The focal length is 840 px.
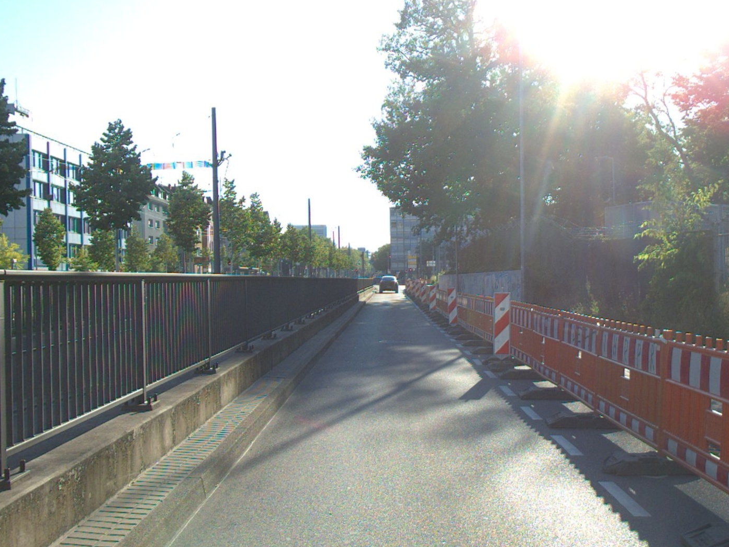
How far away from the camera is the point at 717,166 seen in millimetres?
39264

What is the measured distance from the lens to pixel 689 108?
123 feet

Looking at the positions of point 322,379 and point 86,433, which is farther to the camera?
point 322,379

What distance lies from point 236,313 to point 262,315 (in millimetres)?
2259

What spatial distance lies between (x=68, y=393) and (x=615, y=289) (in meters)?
20.5

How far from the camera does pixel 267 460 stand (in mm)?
7263

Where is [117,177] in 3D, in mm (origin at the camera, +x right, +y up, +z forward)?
(-7878, 2930, 27458)

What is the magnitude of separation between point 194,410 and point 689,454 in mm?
4154

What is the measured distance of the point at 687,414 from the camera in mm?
6507

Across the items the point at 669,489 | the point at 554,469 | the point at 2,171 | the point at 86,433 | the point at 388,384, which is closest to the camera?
the point at 86,433

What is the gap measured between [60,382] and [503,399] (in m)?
7.11

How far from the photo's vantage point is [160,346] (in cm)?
716

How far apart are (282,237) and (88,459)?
63175mm

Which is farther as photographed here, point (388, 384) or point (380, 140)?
point (380, 140)

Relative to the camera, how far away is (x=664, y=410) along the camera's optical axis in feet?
23.1

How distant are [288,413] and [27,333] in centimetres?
544

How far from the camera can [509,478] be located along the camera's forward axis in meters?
6.66

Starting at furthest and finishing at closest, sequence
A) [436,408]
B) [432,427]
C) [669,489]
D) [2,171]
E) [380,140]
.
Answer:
[380,140] → [2,171] → [436,408] → [432,427] → [669,489]

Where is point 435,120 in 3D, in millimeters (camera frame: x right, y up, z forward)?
(4496, 9272, 53769)

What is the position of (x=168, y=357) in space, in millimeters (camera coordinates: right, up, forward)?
(-1687, -687, 7360)

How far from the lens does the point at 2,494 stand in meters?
4.01

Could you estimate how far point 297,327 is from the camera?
699 inches
